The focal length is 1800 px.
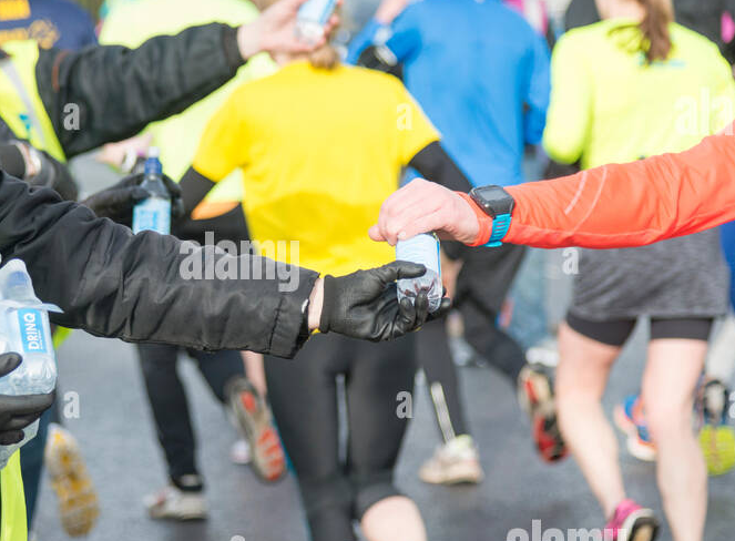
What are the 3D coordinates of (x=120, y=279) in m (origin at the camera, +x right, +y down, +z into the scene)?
(-0.44, 0.02, 3.21)

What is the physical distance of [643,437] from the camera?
7.85 meters

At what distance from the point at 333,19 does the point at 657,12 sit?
1531 mm

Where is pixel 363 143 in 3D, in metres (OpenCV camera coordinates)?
(-0.01, -0.36, 5.19)

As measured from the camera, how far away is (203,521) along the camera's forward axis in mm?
7145

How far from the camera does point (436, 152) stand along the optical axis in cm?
539

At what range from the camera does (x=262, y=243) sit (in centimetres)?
529

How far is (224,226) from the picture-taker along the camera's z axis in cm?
698

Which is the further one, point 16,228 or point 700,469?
point 700,469

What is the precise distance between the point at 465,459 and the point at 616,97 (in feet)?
6.91

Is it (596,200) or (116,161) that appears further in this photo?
(116,161)

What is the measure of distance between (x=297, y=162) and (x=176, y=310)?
2.04 meters

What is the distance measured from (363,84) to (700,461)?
1.72 m

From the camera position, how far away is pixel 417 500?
737 centimetres

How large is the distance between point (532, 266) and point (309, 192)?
4.49 m

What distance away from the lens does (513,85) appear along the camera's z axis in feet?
24.4

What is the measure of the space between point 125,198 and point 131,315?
1.01 meters

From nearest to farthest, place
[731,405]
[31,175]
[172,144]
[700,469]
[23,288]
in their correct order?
1. [23,288]
2. [31,175]
3. [700,469]
4. [172,144]
5. [731,405]

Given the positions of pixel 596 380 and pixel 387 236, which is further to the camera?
pixel 596 380

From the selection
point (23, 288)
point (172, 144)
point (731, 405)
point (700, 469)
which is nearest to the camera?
point (23, 288)

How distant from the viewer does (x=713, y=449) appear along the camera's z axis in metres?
7.50

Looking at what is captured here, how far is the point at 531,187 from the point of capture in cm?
335

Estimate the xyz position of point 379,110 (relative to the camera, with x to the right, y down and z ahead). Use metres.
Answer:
(0.03, -0.46, 5.22)
